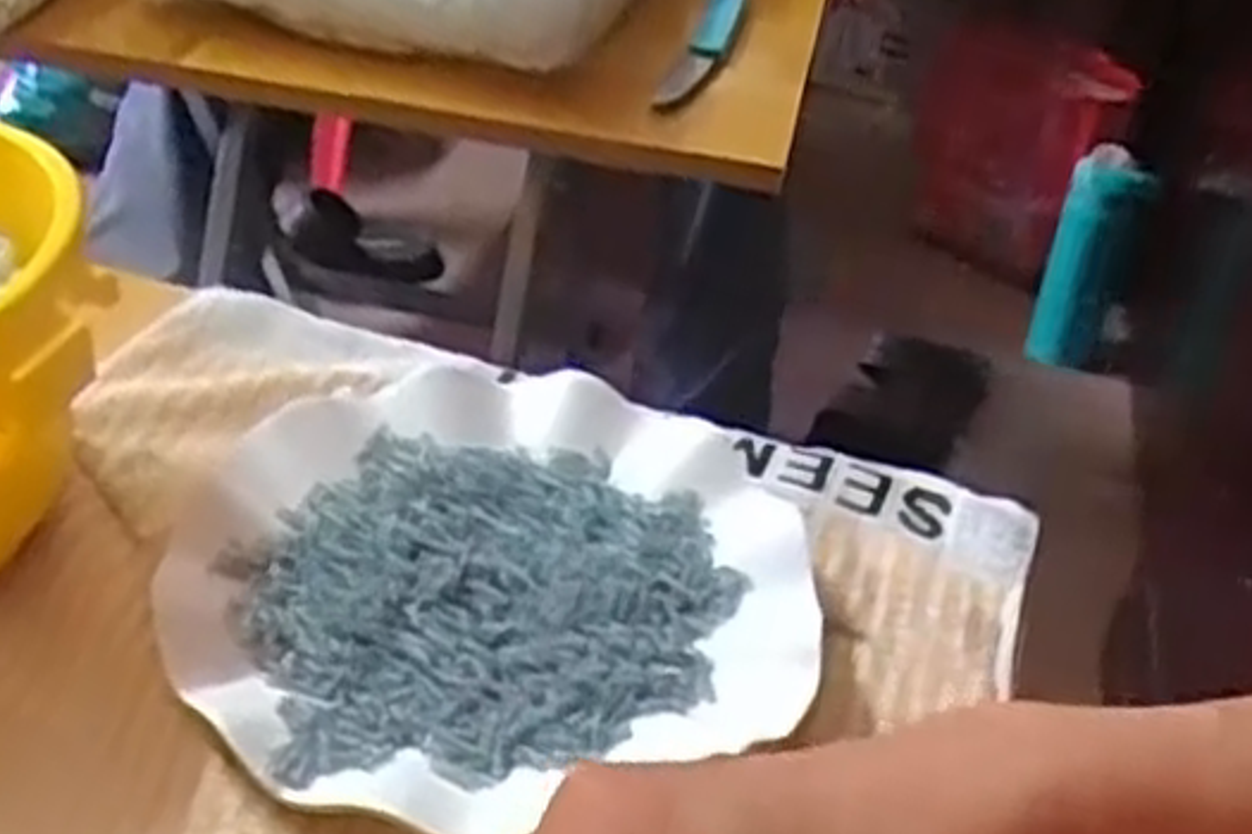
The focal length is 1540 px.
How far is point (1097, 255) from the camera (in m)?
1.439
